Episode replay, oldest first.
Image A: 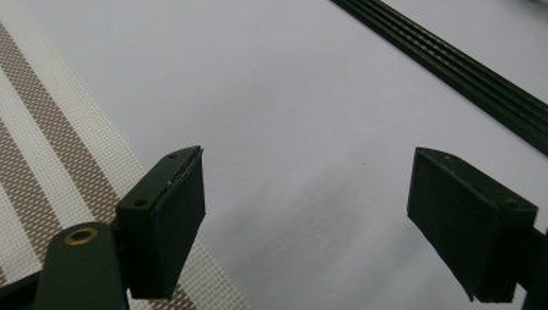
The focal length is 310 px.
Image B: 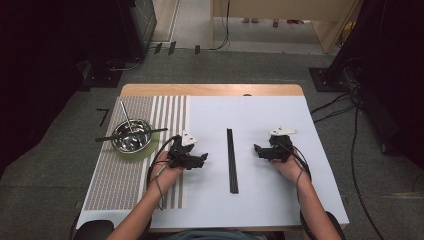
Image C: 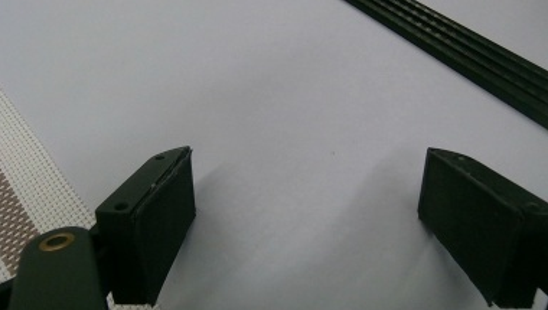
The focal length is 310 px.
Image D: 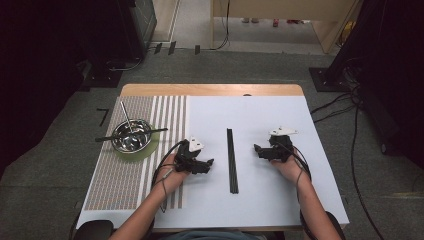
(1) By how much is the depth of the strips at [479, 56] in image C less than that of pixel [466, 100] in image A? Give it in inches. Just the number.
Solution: 0.9
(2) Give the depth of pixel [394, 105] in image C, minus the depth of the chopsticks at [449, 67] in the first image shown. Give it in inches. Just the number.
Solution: -1.4
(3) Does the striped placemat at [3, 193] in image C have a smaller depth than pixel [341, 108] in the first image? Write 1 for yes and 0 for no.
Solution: 1
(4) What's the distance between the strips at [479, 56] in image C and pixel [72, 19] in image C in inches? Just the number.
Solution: 7.2
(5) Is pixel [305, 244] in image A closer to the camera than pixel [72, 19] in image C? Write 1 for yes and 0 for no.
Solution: 1
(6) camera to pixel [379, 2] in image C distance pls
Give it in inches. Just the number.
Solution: 5.7
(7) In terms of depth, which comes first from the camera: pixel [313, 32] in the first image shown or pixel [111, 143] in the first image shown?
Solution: pixel [111, 143] in the first image shown
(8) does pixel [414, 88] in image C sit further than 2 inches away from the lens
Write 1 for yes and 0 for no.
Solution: 1
